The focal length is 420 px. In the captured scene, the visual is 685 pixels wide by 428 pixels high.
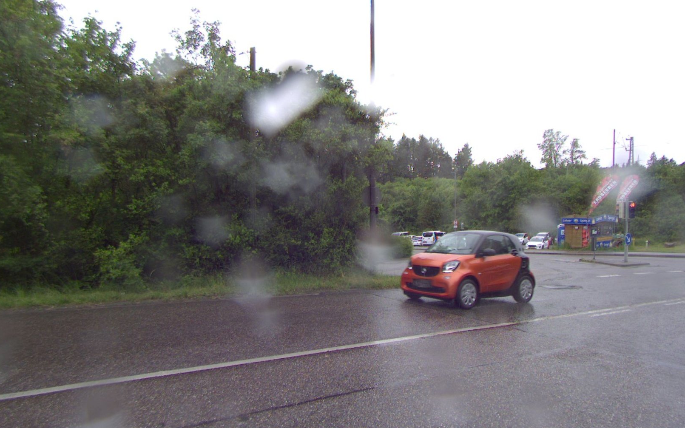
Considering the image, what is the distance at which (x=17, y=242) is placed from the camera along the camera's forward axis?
31.1 ft

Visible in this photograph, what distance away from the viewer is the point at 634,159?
62.7 metres

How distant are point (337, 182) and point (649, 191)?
2323 inches

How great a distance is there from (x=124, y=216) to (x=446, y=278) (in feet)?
26.7

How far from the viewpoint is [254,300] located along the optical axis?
9.37m

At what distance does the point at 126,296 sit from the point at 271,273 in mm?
3415

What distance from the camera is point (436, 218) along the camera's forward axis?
242 feet

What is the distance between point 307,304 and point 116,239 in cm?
487

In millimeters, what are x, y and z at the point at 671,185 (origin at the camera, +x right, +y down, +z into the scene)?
(43247, -3601, 56107)

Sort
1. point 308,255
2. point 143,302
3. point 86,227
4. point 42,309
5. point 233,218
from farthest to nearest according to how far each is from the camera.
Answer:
point 308,255 → point 233,218 → point 86,227 → point 143,302 → point 42,309

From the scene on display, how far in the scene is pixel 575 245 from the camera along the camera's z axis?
1337 inches

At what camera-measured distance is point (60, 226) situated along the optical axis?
340 inches

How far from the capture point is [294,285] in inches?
385

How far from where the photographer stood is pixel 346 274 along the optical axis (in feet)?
36.8

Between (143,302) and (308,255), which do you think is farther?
(308,255)

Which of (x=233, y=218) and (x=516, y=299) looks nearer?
(x=516, y=299)

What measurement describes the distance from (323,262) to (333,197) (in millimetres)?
1706

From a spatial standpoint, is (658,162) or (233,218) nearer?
(233,218)

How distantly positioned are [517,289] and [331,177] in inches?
225

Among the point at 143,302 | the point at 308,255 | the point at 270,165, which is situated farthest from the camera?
the point at 270,165

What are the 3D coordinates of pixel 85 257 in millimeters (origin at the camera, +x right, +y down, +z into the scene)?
(-6563, 1071, 10535)

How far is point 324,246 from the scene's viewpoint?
1161cm

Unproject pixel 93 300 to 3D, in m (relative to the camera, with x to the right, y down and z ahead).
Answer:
(-4.59, 1.53, 7.58)
